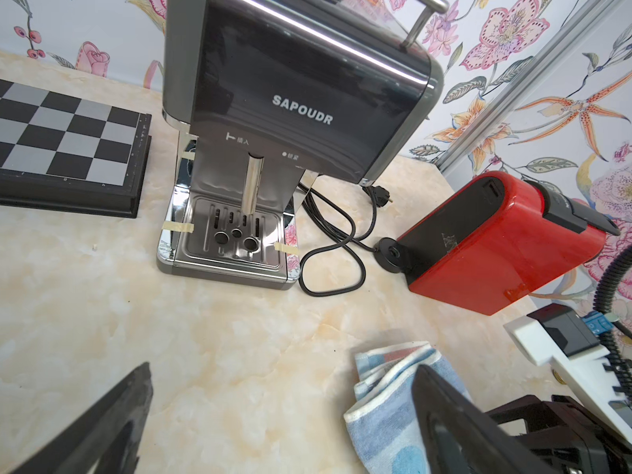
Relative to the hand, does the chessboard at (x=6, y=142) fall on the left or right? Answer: left
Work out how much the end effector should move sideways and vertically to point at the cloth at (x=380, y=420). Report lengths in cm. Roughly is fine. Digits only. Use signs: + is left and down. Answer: [-9, +18]
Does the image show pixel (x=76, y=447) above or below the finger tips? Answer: below
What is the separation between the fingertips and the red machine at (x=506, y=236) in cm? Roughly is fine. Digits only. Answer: 39
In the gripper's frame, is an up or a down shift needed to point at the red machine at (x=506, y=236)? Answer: down
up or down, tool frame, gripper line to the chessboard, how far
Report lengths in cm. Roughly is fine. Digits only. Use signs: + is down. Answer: -4
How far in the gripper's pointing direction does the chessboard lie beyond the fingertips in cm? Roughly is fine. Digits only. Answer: 23
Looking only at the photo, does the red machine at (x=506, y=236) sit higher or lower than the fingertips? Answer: higher
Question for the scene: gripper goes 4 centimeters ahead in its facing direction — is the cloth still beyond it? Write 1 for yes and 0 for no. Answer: 1
